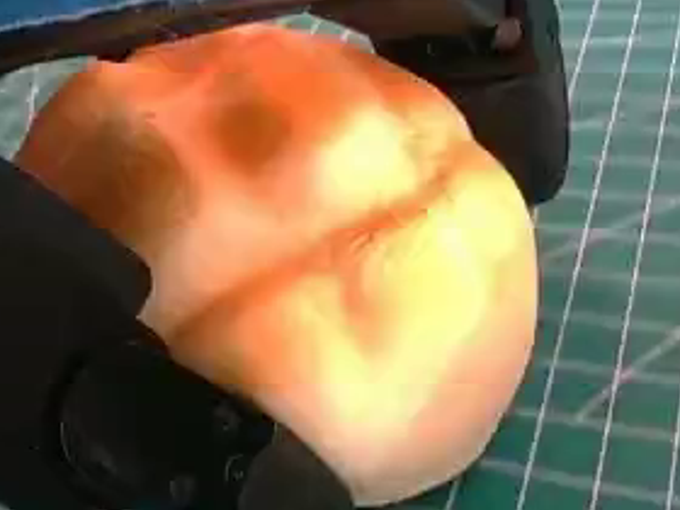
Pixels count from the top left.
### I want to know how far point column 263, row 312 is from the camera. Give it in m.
0.112 m

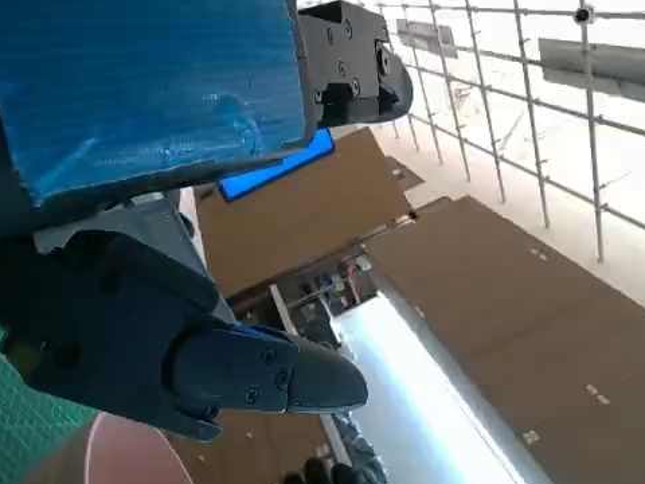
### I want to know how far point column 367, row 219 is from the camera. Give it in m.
4.344 m

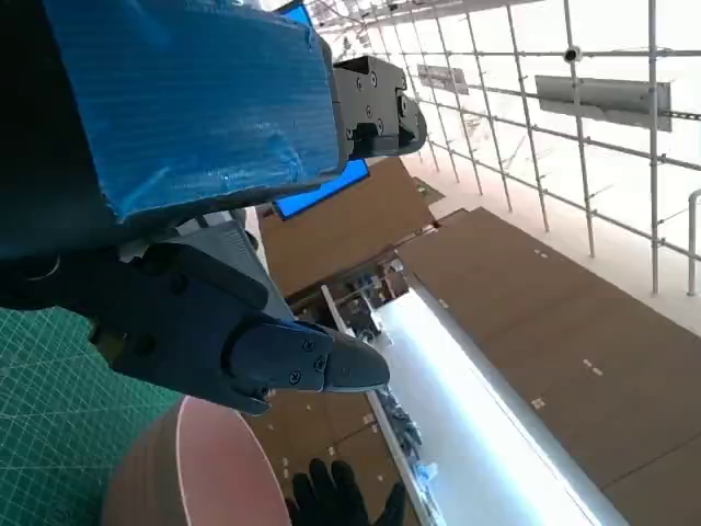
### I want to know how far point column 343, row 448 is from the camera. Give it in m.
2.344 m

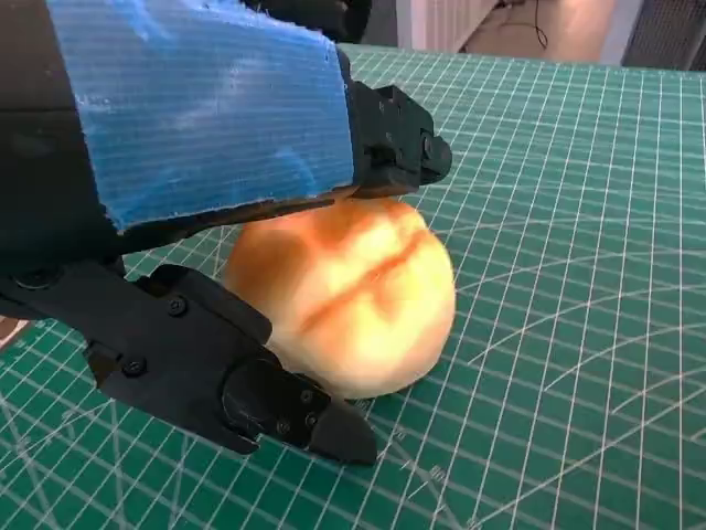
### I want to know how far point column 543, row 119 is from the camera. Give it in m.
0.231 m

